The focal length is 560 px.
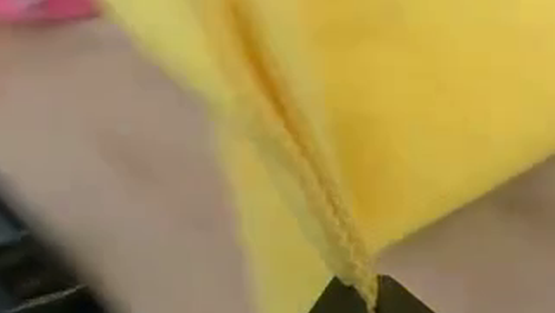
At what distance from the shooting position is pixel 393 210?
0.21m

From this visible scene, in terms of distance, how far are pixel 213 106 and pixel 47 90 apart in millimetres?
101

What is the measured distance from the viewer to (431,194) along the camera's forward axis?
0.20m

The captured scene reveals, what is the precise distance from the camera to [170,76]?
0.865ft

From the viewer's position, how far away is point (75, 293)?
269mm

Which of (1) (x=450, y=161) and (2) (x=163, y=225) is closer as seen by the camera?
(1) (x=450, y=161)

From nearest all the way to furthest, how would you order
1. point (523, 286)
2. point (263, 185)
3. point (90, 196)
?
point (523, 286)
point (263, 185)
point (90, 196)

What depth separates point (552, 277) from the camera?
0.18 m

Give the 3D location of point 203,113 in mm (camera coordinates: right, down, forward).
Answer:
(-32, -19, 254)

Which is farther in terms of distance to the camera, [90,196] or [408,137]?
[90,196]

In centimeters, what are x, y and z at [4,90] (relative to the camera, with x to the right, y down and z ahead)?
(-14.5, -3.4, 31.3)

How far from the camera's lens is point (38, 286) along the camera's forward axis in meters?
0.25

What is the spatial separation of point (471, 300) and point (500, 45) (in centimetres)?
9.2

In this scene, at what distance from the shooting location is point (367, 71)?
8.52 inches

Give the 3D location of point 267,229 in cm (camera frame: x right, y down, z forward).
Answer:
(-0.4, 3.1, 23.4)

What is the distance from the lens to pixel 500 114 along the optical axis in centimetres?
19.3

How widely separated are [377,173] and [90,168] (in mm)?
148

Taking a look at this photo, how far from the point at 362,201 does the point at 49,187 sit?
17.1cm

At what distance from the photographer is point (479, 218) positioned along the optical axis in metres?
0.20

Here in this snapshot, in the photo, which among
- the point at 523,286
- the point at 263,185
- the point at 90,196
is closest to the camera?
the point at 523,286

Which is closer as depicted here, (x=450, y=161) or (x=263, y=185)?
(x=450, y=161)

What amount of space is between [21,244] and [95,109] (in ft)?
0.24

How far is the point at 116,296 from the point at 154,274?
26 millimetres
